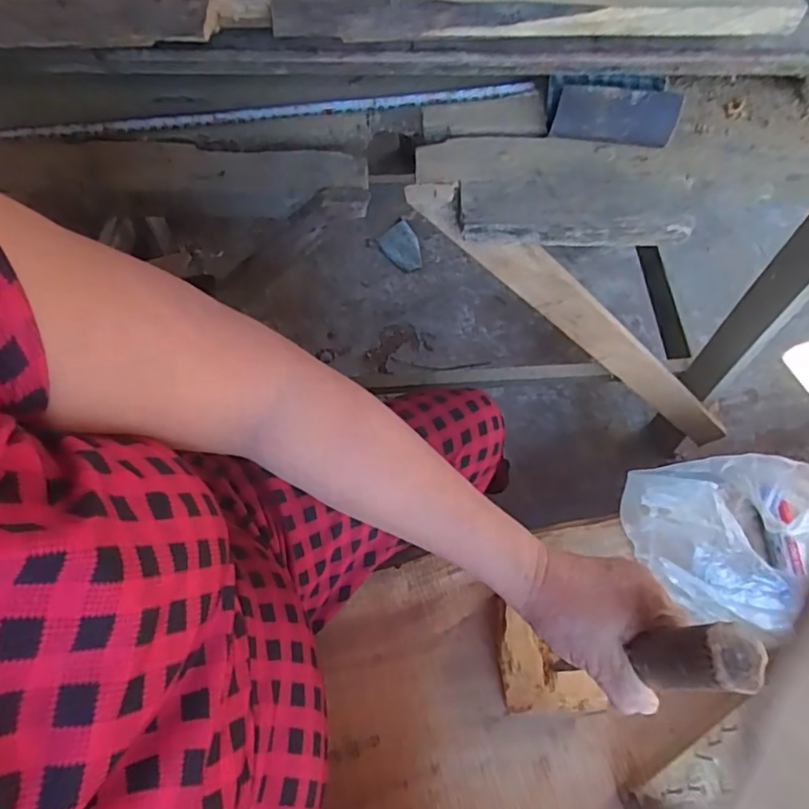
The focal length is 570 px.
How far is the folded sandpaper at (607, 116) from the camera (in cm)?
49.6
